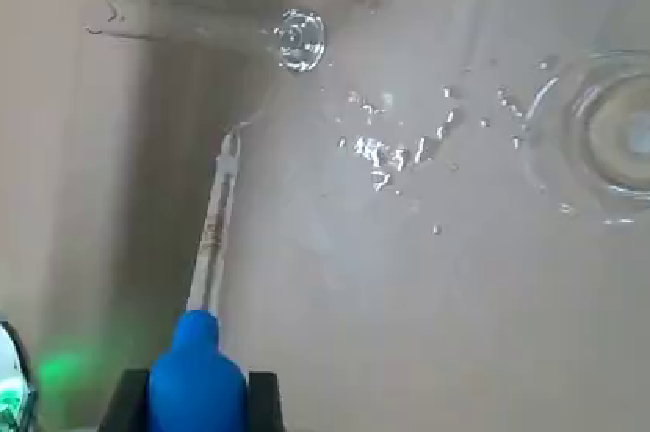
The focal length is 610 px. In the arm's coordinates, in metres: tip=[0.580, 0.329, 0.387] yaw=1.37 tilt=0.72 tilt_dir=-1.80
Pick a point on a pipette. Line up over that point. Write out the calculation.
Pipette: pixel (196, 410)
Spot straight below the gripper: (569, 219)
Gap right in the image ≈ 0.015 m (measured in the arm's xy plane; from this camera angle, the point appears left of the landing spot)
Gap up in the image ≈ 0.008 m (measured in the arm's xy plane; from this camera angle, the point appears below the landing spot)
Image right, in the arm's axes = (cos(yaw), sin(yaw)) = (cos(1.37), sin(1.37)) = (0.199, 0.980)
Image up, in the arm's axes = (-sin(yaw), cos(yaw)) = (-0.980, 0.199)
Move = gap right * image right + gap up * image up = 0.015 * (0.199, 0.980) + 0.008 * (-0.980, 0.199) = (-0.005, 0.016) m
New position = tip + move = (0.580, 0.329) + (-0.005, 0.016) = (0.575, 0.345) m
Length of the move = sqrt((-0.005)^2 + 0.016^2) = 0.017 m
Lined up already (within 0.02 m)? 0.017 < 0.02, so yes
